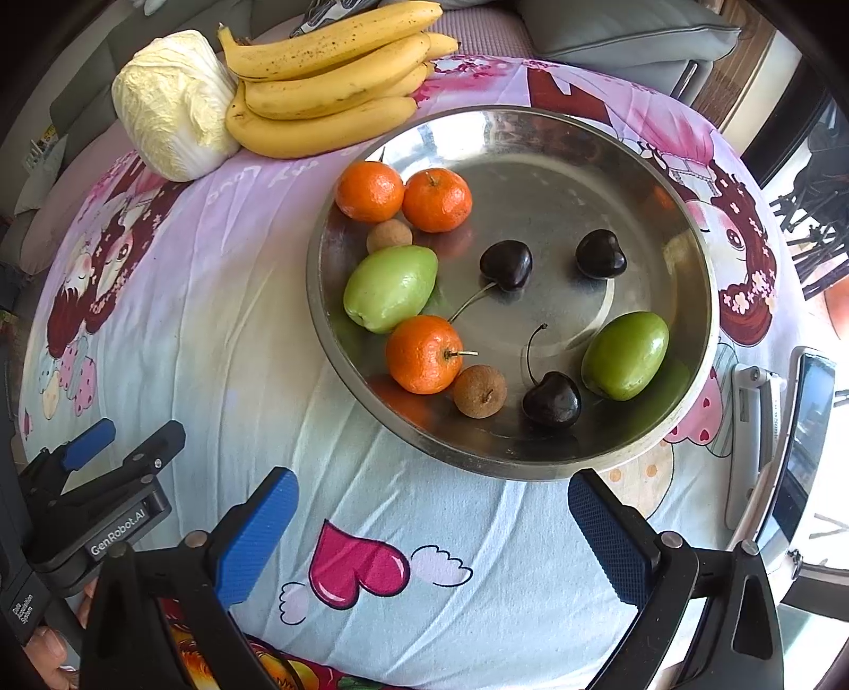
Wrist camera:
[request] Measure the steel bowl located at (546, 180) to the cartoon-printed cloth located at (411, 569), straight line. Report lengths in millimeters.
[reply] 255
[request] Test: the green fruit located at (393, 283) width greater than 90 millimetres? Return a boolean.
[reply] false
[request] What distance separates the cartoon-printed cloth located at (411, 569) from the camera? Report lengths in millimeters.
[reply] 144
